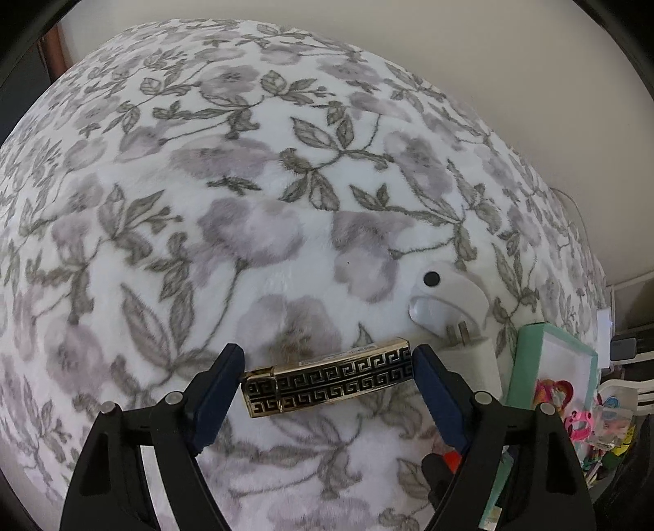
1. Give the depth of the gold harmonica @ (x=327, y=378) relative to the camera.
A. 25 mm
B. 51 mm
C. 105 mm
C
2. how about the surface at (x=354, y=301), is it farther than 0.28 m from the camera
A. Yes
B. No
B
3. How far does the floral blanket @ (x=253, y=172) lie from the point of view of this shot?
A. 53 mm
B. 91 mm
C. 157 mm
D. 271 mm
C
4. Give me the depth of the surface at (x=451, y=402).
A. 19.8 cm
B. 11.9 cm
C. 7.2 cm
C
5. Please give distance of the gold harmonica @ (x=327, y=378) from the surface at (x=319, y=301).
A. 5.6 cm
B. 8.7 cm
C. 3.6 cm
A
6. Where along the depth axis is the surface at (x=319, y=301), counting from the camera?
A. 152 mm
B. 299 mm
A
